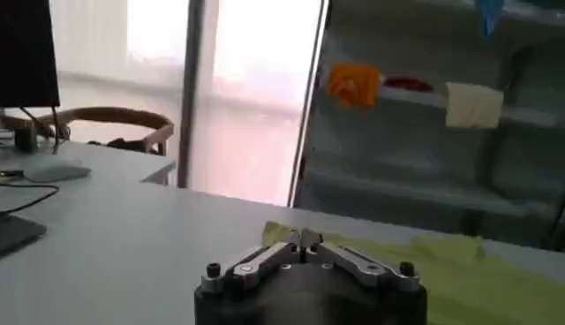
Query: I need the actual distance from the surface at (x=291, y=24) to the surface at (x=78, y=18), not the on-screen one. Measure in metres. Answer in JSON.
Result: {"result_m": 1.213}
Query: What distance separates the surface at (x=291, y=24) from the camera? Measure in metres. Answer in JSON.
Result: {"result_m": 1.550}
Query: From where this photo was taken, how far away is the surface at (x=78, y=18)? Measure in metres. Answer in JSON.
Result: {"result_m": 1.635}
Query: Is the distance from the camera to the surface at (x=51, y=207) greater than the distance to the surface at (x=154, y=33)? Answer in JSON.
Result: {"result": false}
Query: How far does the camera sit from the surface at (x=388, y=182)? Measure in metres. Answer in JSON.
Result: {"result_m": 1.178}
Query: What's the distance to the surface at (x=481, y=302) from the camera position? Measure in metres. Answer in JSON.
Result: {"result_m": 0.400}
